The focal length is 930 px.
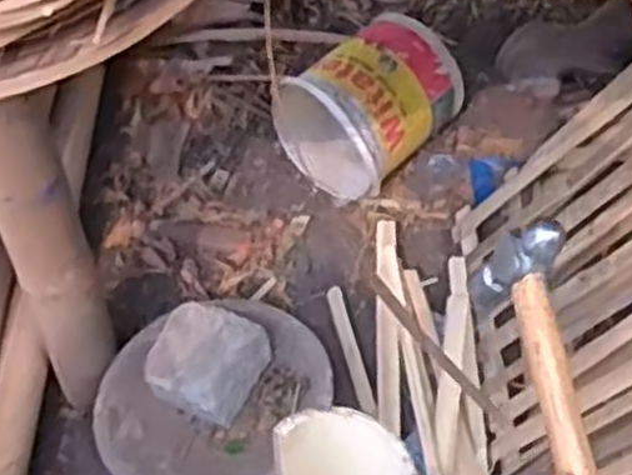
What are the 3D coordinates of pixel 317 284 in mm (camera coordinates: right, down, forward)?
(3, 58, 1162)

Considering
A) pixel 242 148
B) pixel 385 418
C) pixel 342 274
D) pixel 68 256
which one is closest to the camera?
pixel 68 256

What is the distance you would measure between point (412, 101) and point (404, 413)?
385 millimetres

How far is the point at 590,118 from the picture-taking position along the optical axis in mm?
1031

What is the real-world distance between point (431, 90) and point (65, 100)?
0.461 m

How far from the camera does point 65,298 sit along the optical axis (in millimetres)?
957

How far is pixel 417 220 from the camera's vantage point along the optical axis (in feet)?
3.979

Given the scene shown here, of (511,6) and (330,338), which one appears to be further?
(511,6)

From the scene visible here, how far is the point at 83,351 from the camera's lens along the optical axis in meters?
1.029

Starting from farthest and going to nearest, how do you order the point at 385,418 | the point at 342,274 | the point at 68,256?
the point at 342,274, the point at 385,418, the point at 68,256

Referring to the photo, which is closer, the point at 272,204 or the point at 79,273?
the point at 79,273

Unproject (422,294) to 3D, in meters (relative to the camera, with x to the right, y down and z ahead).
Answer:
(0.127, 0.068, 1.107)

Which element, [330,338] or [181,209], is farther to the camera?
[181,209]

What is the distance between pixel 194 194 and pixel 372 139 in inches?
10.72

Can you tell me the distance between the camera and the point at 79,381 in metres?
1.050

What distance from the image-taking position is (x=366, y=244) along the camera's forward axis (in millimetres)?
1182

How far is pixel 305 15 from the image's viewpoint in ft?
4.860

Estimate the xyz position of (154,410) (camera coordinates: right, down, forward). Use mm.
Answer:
(-174, 188, 1038)

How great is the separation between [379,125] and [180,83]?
1.203 ft

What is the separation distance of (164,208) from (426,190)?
1.135ft

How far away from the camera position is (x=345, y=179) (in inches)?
49.29

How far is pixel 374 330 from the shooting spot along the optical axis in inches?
43.28

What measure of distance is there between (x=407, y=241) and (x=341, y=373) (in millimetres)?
195
